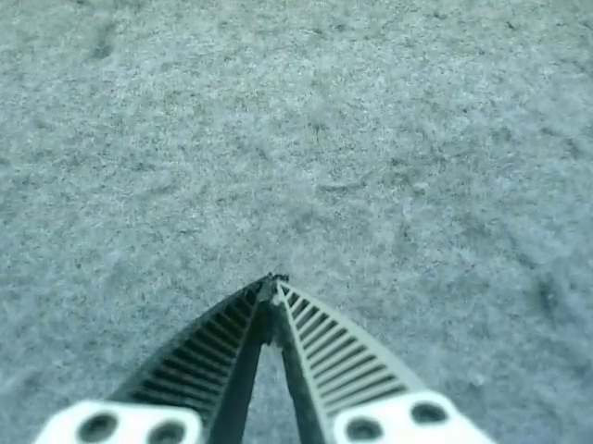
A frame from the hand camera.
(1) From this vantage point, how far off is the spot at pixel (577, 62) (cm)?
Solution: approximately 24 cm
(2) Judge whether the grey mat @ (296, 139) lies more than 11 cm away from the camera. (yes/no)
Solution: yes
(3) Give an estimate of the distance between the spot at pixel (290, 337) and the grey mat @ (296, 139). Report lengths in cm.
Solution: approximately 12 cm
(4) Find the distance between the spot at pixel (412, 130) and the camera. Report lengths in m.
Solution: approximately 0.21 m
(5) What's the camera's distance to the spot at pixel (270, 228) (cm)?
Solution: approximately 19 cm
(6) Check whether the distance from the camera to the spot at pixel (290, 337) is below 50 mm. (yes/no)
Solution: no
